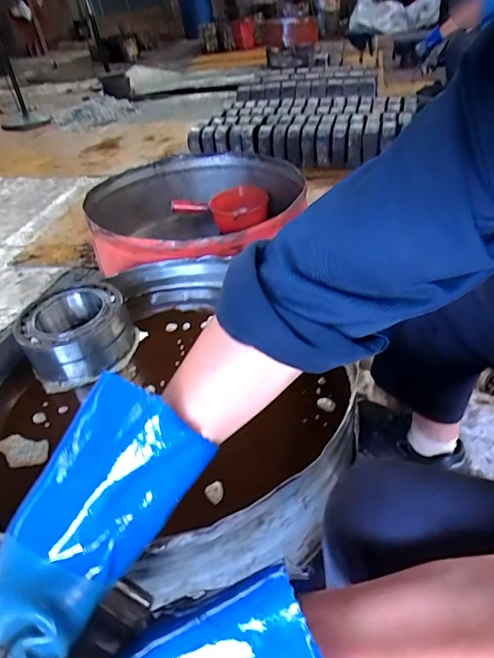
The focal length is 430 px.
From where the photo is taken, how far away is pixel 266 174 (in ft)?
3.907

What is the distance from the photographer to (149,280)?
3.001 ft

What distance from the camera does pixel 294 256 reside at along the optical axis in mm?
304

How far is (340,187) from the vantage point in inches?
11.80

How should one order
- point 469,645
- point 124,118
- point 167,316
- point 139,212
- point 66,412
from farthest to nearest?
point 124,118 > point 139,212 > point 167,316 > point 66,412 > point 469,645

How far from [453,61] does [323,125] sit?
0.644 meters

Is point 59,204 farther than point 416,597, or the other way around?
point 59,204

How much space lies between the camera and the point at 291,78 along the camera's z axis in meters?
2.089

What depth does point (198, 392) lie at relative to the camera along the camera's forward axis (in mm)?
310

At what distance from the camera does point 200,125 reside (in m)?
1.907

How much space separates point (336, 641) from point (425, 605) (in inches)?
2.24

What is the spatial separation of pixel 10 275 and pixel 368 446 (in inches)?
55.84

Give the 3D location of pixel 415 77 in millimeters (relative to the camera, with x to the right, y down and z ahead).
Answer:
(812, -1210, 2093)

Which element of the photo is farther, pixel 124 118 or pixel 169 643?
pixel 124 118

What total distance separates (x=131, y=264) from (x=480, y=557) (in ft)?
2.876

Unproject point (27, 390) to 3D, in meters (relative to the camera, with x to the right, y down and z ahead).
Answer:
(-0.398, 0.112, 0.787)

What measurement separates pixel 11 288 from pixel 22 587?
149.7cm

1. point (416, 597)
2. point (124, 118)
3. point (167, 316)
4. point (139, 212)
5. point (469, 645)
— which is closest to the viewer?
point (469, 645)

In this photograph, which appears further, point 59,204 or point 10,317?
point 59,204

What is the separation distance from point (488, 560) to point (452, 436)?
0.518m

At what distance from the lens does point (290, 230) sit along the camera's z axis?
0.315 m

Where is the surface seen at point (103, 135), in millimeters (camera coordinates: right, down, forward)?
(-791, -1066, 2398)

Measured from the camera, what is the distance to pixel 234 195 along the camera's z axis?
1.277m
